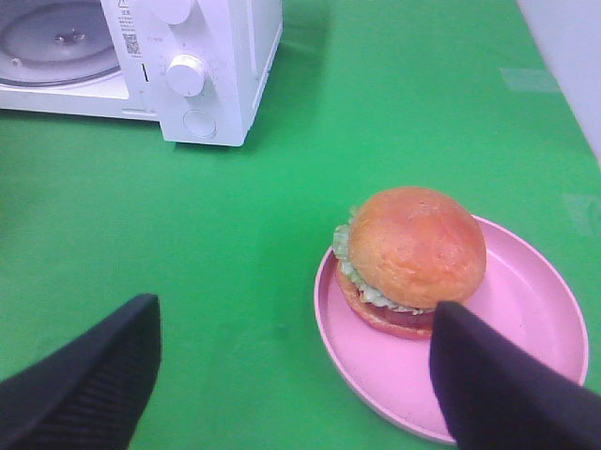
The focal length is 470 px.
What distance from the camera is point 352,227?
0.35 meters

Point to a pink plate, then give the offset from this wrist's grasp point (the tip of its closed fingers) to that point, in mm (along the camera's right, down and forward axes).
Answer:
(531,328), offset (178, 63, 247)

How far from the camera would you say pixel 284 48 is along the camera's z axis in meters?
0.69

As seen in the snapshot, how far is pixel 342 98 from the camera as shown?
0.60 metres

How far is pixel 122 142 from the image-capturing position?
543mm

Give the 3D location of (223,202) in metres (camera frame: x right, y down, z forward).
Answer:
(-0.079, -0.006, 0.477)

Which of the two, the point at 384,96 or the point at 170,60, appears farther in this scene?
the point at 384,96

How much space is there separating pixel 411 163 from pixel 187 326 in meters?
0.29

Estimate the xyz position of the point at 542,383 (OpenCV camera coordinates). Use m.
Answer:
(0.042, 0.031, 0.083)

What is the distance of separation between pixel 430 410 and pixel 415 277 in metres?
0.10

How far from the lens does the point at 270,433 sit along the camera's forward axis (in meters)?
0.32

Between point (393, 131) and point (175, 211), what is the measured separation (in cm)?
26.6

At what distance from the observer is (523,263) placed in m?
0.40

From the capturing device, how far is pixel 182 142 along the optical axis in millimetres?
525

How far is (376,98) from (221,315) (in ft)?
1.15

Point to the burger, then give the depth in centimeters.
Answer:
[413,247], 31.3 centimeters

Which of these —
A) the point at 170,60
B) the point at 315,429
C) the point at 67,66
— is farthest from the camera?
the point at 67,66

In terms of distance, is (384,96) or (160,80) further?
(384,96)

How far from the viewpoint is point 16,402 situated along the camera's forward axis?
0.07 metres
